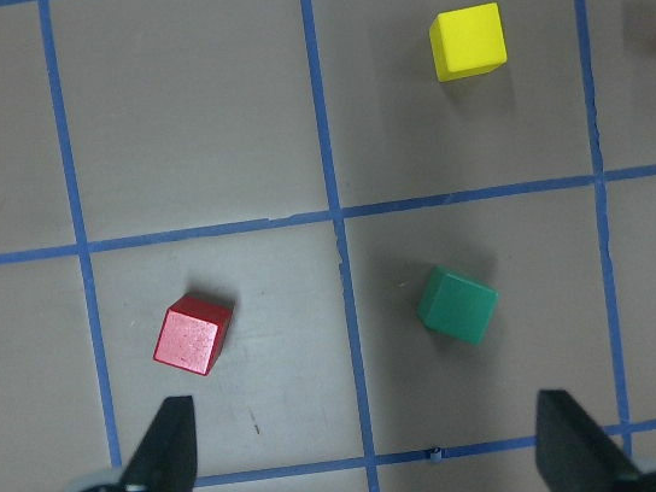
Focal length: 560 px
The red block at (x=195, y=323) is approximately 5 cm in width.
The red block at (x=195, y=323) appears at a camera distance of 48 cm.
